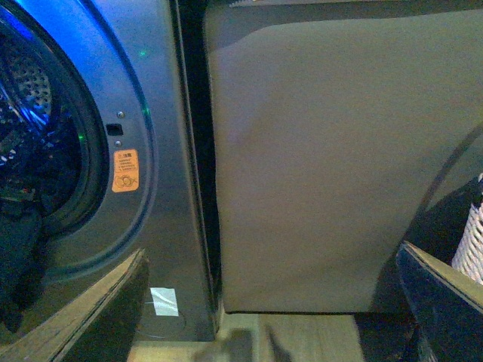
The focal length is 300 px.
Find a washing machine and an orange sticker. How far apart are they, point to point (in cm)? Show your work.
Washing machine: pixel (94, 84), depth: about 34.3 cm
Orange sticker: pixel (126, 162), depth: about 39.7 cm
Gap across the image: about 8.7 cm
Depth gap = 39.7 - 34.3 = 5.4 cm
Total distance = sqrt(gap across the image^2 + depth gap^2) = sqrt(8.7^2 + 5.4^2) = 10.2 cm
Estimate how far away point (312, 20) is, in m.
0.31
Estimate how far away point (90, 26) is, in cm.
30.7
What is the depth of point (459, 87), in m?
0.34
